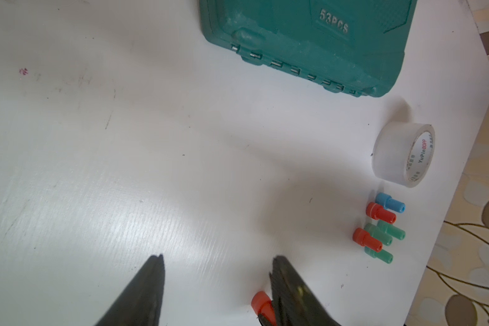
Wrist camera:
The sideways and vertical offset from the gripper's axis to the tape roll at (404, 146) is 28.5 cm right and 5.5 cm down.
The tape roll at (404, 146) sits 36.7 cm from the gripper's fingertips.
